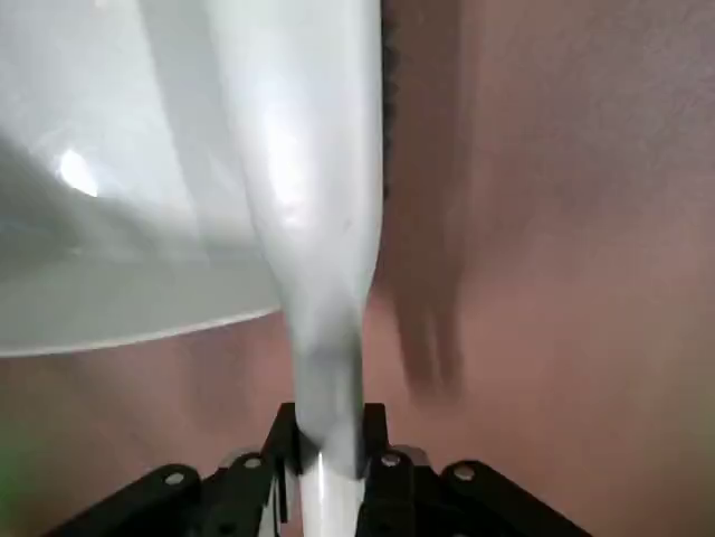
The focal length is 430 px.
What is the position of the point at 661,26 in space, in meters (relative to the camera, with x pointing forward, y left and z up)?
(0.137, -0.097, 0.078)

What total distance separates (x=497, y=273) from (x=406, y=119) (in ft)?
0.257

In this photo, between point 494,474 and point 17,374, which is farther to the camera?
point 17,374

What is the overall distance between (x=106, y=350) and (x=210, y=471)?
0.107 metres

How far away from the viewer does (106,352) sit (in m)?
0.217

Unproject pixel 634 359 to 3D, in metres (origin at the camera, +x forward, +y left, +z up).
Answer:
(0.214, -0.137, -0.044)

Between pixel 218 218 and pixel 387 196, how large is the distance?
0.070 m

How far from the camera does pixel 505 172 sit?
6.46 inches

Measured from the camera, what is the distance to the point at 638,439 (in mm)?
246

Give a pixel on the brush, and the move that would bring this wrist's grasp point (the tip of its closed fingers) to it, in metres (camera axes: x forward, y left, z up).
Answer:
(314, 157), offset (-0.050, 0.002, 0.082)

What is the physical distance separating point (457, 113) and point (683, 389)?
0.193 meters

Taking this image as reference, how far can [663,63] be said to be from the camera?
0.143 meters

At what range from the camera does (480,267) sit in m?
0.187

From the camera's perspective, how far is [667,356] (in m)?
0.212

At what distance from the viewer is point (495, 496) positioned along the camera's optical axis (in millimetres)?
93

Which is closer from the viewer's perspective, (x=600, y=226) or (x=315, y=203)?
(x=315, y=203)

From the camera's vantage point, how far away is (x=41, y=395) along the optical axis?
23.6 centimetres

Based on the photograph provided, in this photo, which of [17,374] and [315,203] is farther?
[17,374]
